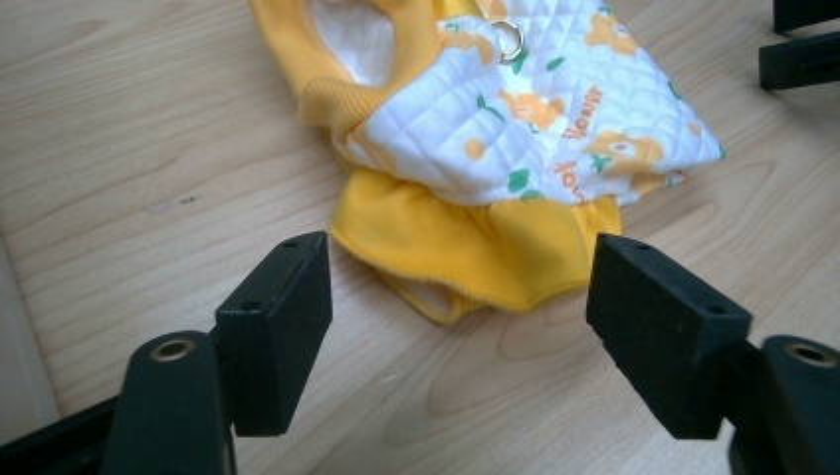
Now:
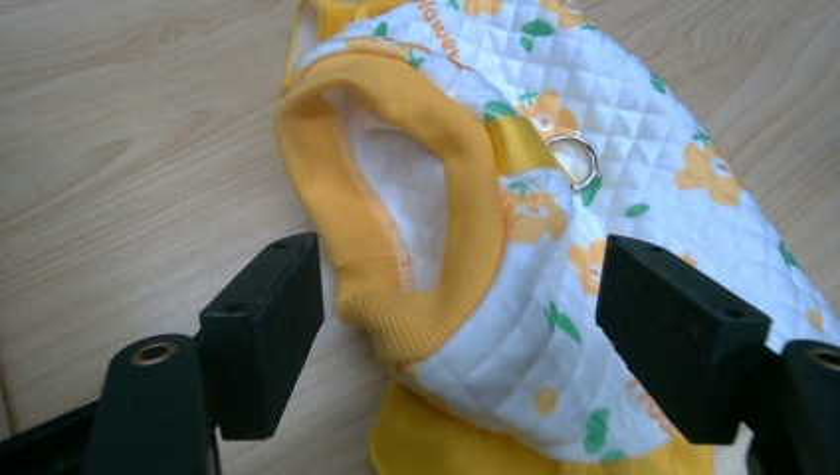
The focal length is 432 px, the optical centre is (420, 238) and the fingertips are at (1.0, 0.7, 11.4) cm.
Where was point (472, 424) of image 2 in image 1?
[415, 180]
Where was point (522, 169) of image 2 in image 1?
[455, 13]
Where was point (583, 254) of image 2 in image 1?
[512, 98]
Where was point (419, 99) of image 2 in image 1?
out of view
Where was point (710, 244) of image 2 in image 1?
[613, 80]
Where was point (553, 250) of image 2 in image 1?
[482, 66]
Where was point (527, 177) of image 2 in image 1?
[460, 20]
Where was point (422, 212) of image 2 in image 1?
[374, 66]
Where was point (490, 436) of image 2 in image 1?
[432, 202]
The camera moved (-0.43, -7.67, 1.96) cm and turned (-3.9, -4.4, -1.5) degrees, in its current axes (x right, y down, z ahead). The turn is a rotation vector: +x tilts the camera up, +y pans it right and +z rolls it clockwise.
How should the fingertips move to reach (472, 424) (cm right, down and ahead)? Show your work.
Match in image 1: (415, 180)
Lens distortion: small
Without the rotation = (415, 180) rotated by (3.9, 4.4, 1.5) degrees = (450, 150)
Shift in y = 150 − 424 = -274 px
Pixels from centre = 150 − 238 = -88 px
Depth = (focal length × move down − pixels from centre × move ahead) ÷ shift = (432 × (-7.67) − (-88) × 1.96) ÷ (-274) = (-3313.44 − (-172.48)) ÷ (-274) = -3140.96 ÷ (-274) = 11.5 cm
Right of the camera = (x − centre x) × depth ÷ focal length = (472 − 420) × 11.5 ÷ 432 = 1.4 cm
Down from the camera = (y − centre y) × depth ÷ focal length = (424 − 238) × 11.5 ÷ 432 = 5.0 cm
Offset = (right, down, depth) − fingertips = (1.4, 5.0, 11.5) − (1.0, 0.7, 11.4) = (0.4, 4.3, 0.1) cm
If I closed now, would that point be between the fingertips? no
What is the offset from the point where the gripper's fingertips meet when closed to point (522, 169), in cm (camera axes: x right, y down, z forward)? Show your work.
Match in image 1: (455, 13)
Lens distortion: small
Without the rotation = (455, 13) rotated by (3.9, 4.4, 1.5) degrees = (497, -27)
Shift in y = -27 − 169 = -196 px
Pixels from centre = -27 − 238 = -265 px
Depth = (focal length × move down − pixels from centre × move ahead) ÷ shift = (432 × (-7.67) − (-265) × 1.96) ÷ (-196) = (-3313.44 − (-519.4)) ÷ (-196) = -2794.04 ÷ (-196) = 14.3 cm
Right of the camera = (x − centre x) × depth ÷ focal length = (522 − 420) × 14.3 ÷ 432 = 3.4 cm
Down from the camera = (y − centre y) × depth ÷ focal length = (169 − 238) × 14.3 ÷ 432 = -2.3 cm
Offset = (right, down, depth) − fingertips = (3.4, -2.3, 14.3) − (1.0, 0.7, 11.4) = (2.4, -3.0, 2.9) cm
If I closed now, would that point be between the fingertips? no
